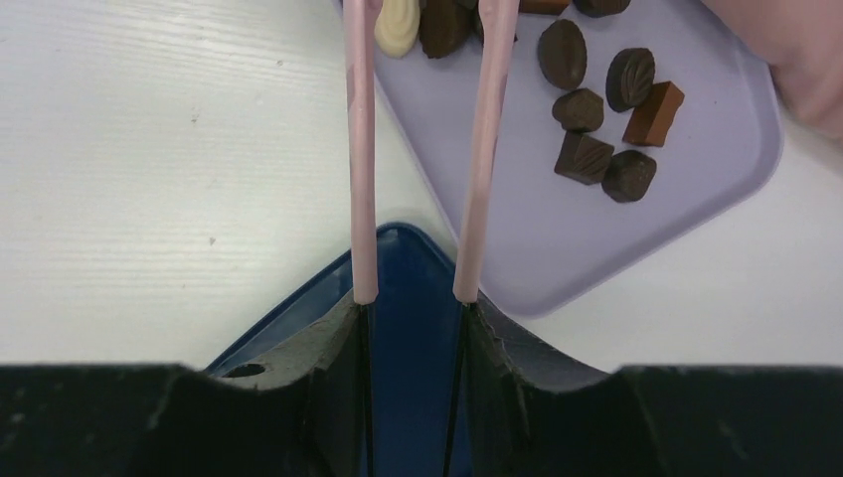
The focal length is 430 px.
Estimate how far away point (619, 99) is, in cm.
24.9
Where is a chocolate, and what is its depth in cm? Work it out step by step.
Position in the image: (630, 77)
Endpoints: (630, 49), (630, 107)
Span in the image = 107 - 49 = 58 px
Physical span ≈ 3.3 cm
Depth = focal length × physical span / span in the image = 430 × 3.3 / 58 = 24.5 cm
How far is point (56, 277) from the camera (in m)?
0.22
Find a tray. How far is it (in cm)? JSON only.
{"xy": [569, 238], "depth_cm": 27.1}
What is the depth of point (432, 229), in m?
0.26
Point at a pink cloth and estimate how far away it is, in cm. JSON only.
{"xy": [788, 29], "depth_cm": 22.3}
